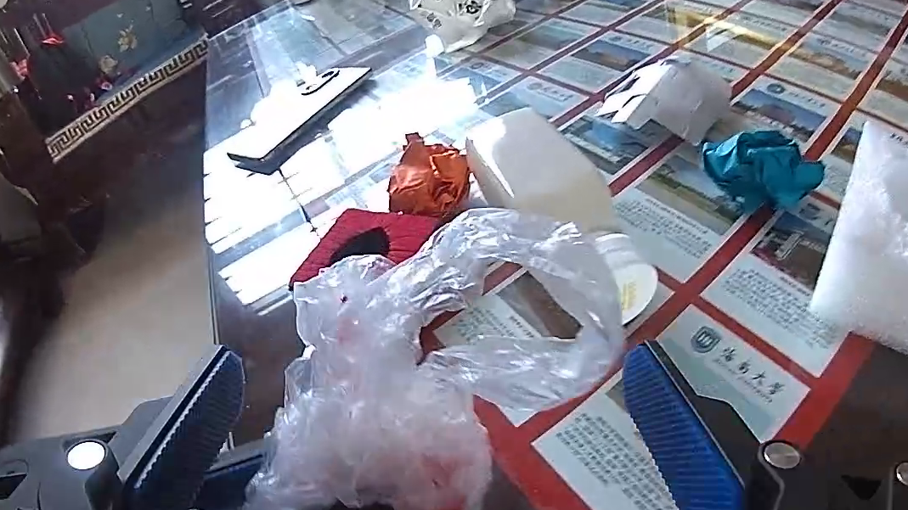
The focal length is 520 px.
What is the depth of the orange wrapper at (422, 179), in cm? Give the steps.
Real size ≈ 4.8 cm
Edge pixels: (394, 169), (469, 197)
Apparent size = √((469 − 394)² + (197 − 169)²) = 80 px
Depth = focal length × real size / apparent size = 520 × 4.8 / 80 = 31.2 cm
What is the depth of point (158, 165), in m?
1.59
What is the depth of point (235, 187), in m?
0.45
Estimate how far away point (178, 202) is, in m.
1.67
